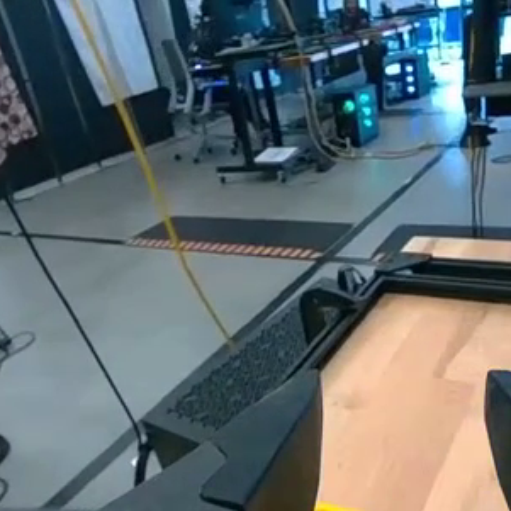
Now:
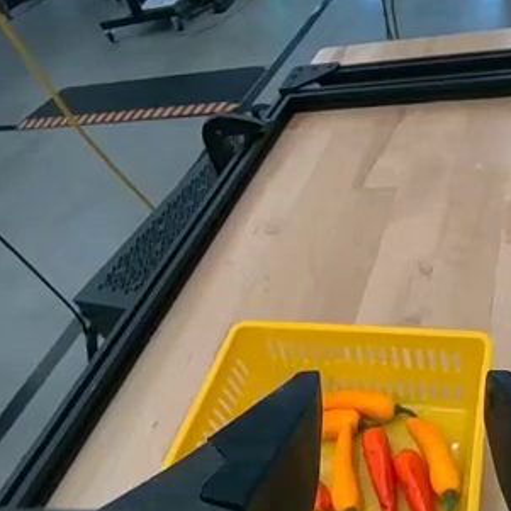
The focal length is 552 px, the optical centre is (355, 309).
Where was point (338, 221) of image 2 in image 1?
[415, 408]
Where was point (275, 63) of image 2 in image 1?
[363, 222]
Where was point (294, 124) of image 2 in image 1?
[383, 304]
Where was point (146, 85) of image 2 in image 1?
[245, 225]
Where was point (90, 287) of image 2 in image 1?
[159, 409]
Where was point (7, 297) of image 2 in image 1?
[75, 396]
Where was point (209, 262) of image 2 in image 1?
hidden
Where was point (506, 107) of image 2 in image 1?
out of view
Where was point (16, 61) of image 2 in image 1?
[139, 188]
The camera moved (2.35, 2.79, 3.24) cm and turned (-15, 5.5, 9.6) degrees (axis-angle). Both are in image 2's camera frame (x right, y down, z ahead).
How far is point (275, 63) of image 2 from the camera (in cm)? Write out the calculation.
Same point in image 1: (363, 222)
Lens distortion: small
Corrected for the turn = (363, 222) rotated by (15, -5.5, -9.6) degrees = (280, 68)
Parallax in x = 280 - 275 = 5 px, too small to triangulate
Depth ≈ 294.5 cm
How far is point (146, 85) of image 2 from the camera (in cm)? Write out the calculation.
Same point in image 1: (245, 225)
Lens distortion: small
Corrected for the turn = (245, 225) rotated by (15, -5.5, -9.6) degrees = (151, 91)
Parallax in y = 91 - 85 = 6 px, too small to triangulate
Depth ≈ 310.5 cm
